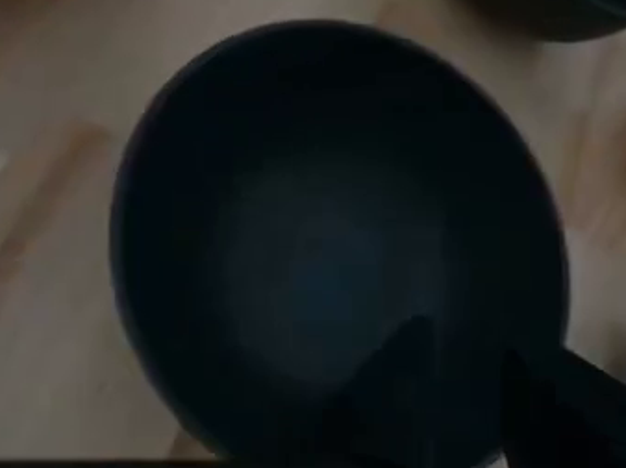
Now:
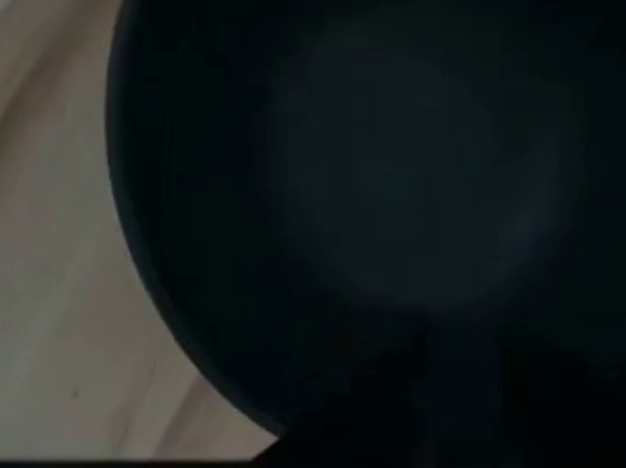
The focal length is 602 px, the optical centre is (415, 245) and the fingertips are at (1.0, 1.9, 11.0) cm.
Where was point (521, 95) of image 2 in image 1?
[400, 222]
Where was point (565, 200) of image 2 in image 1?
[444, 295]
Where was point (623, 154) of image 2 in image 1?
[479, 254]
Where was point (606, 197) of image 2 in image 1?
[473, 287]
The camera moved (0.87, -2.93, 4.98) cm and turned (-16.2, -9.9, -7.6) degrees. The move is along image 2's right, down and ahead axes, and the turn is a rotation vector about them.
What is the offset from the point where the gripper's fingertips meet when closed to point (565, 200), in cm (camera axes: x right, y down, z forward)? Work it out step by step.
Same point in image 1: (444, 295)
Lens distortion: small
With the camera's turn undone = (444, 295) rotated by (16.2, 9.9, 7.6) degrees = (556, 133)
Disparity in y = 133 - 200 = -67 px
Pixels from centre = 133 - 245 = -112 px
Depth = (focal length * move down - pixels from centre * move ahead) / disparity = (602 * (-2.93) - (-112) * 4.98) / (-67) = (-1763.86 - (-557.76)) / (-67) = -1206.1 / (-67) = 18.0 cm
Right of the camera = (x - centre x) * depth / focal length = (565 - 415) * 18.0 / 602 = 4.5 cm
Down from the camera = (y - centre y) * depth / focal length = (200 - 245) * 18.0 / 602 = -1.3 cm
From the fingertips = (right, down, depth) - fingertips = (4.5, -1.3, 18.0) - (1.0, 1.9, 11.0) = (3.5, -3.2, 7.0) cm
Would the fingertips close on that exact spot? no
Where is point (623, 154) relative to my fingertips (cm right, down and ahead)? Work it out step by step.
Same point in image 1: (479, 254)
Lens distortion: small
With the camera's turn undone = (479, 254) rotated by (16.2, 9.9, 7.6) degrees = (602, 94)
Disparity in y = 94 - 154 = -60 px
Pixels from centre = 94 - 245 = -151 px
Depth = (focal length * move down - pixels from centre * move ahead) / disparity = (602 * (-2.93) - (-151) * 4.98) / (-60) = (-1763.86 - (-751.98)) / (-60) = -1011.88 / (-60) = 16.9 cm
Right of the camera = (x - centre x) * depth / focal length = (623 - 415) * 16.9 / 602 = 5.8 cm
Down from the camera = (y - centre y) * depth / focal length = (154 - 245) * 16.9 / 602 = -2.6 cm
From the fingertips = (right, down, depth) - fingertips = (5.8, -2.6, 16.9) - (1.0, 1.9, 11.0) = (4.8, -4.5, 5.9) cm
Would the fingertips close on that exact spot? no
